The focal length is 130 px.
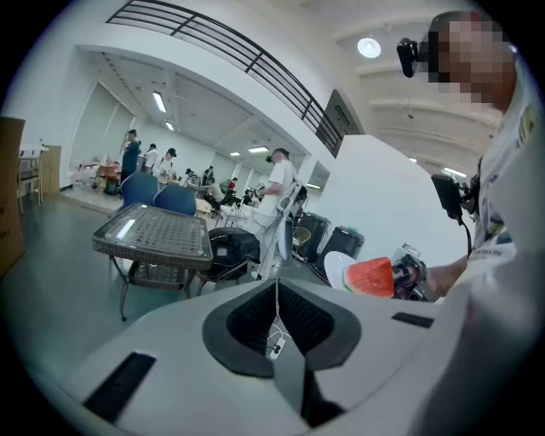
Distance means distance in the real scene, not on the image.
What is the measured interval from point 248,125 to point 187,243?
10.194ft

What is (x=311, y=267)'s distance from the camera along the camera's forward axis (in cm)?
256.8

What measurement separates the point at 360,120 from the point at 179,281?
631.6 centimetres

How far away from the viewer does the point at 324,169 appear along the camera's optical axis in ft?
11.362

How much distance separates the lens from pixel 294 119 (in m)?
2.230

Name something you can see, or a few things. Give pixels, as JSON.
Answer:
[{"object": "wedge", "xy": [371, 276]}]

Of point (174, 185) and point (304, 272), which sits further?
point (304, 272)

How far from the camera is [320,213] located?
11.406 ft

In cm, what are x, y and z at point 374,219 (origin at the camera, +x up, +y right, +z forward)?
(-6.1, 231.6, 250.9)

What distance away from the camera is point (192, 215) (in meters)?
1.237

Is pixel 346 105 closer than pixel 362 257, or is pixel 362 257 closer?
pixel 362 257

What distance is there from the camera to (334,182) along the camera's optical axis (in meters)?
3.354

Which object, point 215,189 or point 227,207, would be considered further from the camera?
point 215,189

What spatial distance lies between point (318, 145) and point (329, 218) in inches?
74.94

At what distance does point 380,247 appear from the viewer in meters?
2.309

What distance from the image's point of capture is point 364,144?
2835 mm

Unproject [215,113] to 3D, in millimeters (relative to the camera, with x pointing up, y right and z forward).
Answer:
(2755, -1555, 2713)

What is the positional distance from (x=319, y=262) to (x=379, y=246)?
1.421 m
